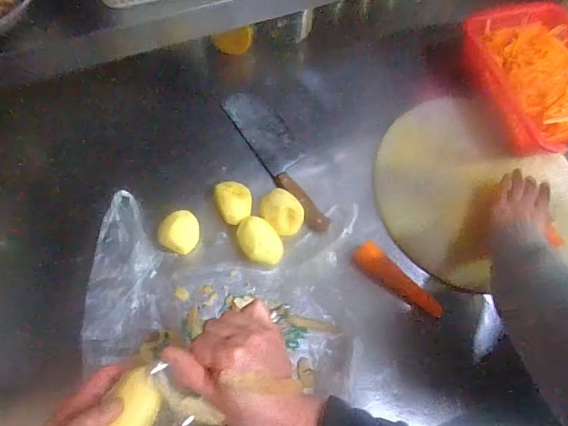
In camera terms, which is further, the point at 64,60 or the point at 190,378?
the point at 64,60

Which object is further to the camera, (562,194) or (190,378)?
(562,194)

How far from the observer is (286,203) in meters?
0.600

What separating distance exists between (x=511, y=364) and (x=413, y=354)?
0.424 feet

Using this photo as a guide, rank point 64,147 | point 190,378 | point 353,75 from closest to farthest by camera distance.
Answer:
1. point 190,378
2. point 64,147
3. point 353,75

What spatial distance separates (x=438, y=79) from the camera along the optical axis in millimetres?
673

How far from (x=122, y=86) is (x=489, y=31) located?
2.010ft

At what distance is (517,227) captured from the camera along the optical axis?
1.835 ft

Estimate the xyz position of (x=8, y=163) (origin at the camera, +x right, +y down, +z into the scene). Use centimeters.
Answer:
(-39.4, -7.1, 55.4)

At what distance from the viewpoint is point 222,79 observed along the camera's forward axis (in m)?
0.690

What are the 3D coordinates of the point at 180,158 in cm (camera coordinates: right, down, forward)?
(-17.6, -9.3, 66.0)

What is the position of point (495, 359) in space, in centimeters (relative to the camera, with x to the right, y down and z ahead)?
(30.3, 21.0, 55.5)

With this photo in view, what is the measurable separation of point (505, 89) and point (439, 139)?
121 mm

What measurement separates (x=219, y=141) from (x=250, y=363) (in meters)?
0.444

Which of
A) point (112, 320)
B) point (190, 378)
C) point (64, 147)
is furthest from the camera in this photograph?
point (64, 147)

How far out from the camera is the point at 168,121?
655 millimetres

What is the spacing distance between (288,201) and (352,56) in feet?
1.041

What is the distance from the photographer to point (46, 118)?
0.565 meters

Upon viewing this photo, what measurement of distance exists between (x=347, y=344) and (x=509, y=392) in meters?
0.233

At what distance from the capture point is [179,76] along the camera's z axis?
2.141 ft

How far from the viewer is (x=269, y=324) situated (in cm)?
36.0

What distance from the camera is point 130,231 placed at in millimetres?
585

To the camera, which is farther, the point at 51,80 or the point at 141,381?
the point at 51,80
